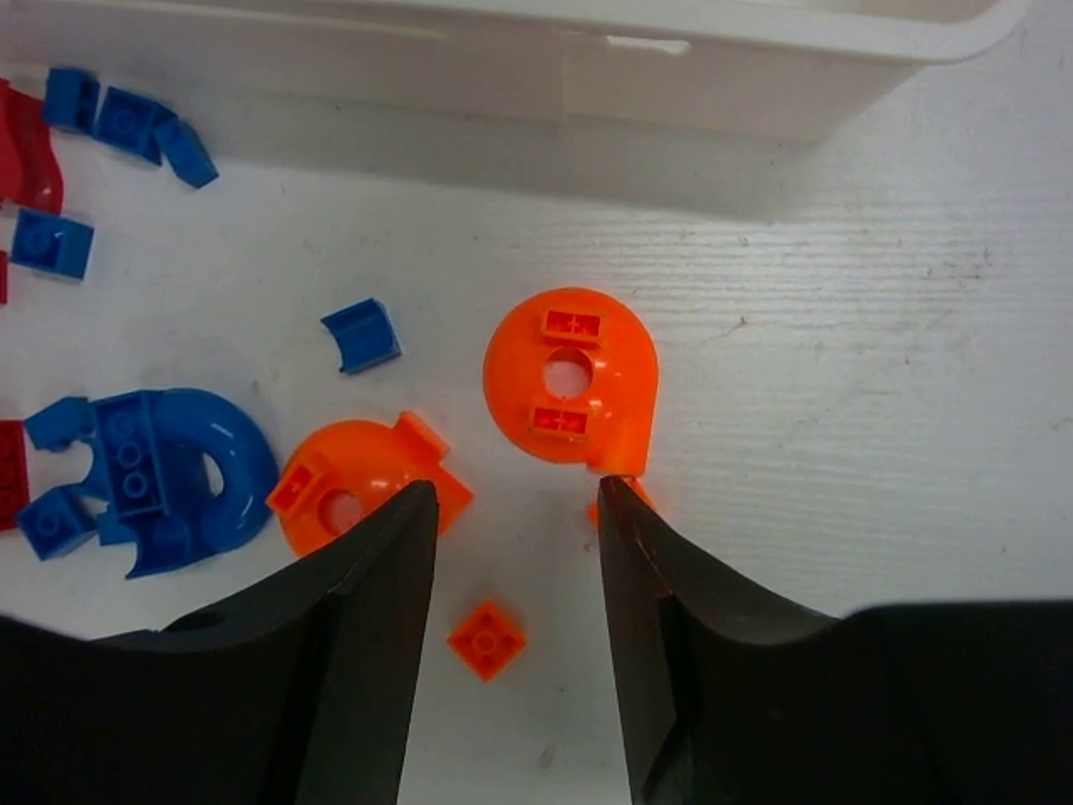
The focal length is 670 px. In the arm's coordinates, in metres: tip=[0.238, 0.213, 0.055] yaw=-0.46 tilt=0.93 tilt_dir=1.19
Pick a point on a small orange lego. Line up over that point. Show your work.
Small orange lego: pixel (490, 638)
Where the gripper would land: (533, 483)
Offset right in the image ≈ -0.012 m
Offset up in the image ≈ -0.043 m
Image right, in the arm's axes = (cos(yaw), sin(yaw)) = (cos(-0.46), sin(-0.46)) = (0.896, -0.444)
Image up, in the arm's axes = (-sin(yaw), cos(yaw)) = (0.444, 0.896)
Move = offset right * image right + offset up * image up = -0.012 * (0.896, -0.444) + (-0.043) * (0.444, 0.896) = (-0.030, -0.033) m
Target = tip + move = (0.238, 0.213) + (-0.030, -0.033) = (0.208, 0.180) m
Length of the move = sqrt((-0.030)^2 + (-0.033)^2) = 0.045 m
Lined up before the move (within 0.02 m)? 0.045 >= 0.02, so no
